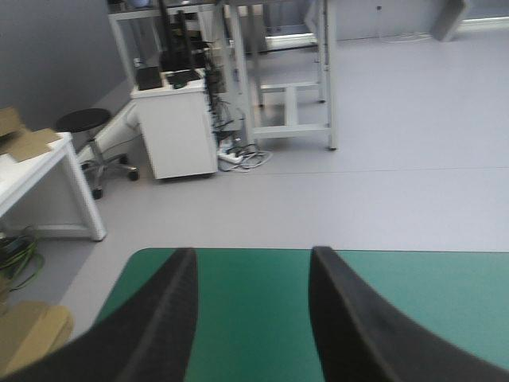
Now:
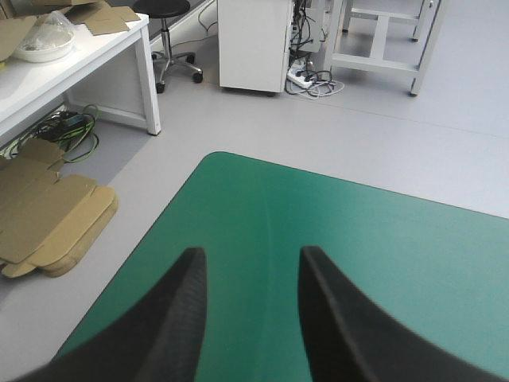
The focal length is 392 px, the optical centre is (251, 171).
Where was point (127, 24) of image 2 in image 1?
[50, 144]
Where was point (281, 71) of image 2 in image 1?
[209, 153]
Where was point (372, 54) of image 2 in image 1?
[287, 122]
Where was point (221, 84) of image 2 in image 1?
[157, 177]
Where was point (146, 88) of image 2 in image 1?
[82, 198]
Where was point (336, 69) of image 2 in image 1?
[260, 141]
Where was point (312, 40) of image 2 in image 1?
[232, 120]
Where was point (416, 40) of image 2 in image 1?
[323, 101]
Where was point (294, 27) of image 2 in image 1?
[213, 112]
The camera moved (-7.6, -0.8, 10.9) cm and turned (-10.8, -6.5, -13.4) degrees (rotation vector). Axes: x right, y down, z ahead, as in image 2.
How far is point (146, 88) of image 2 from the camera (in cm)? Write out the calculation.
Same point in image 1: (82, 198)
Lens distortion: small
Without the rotation = (82, 198) rotated by (10.8, 6.5, 13.4) degrees = (137, 91)
Shift in x = 137 − 146 = -9 px, too small to triangulate
Estimated depth ≈ 206.0 cm
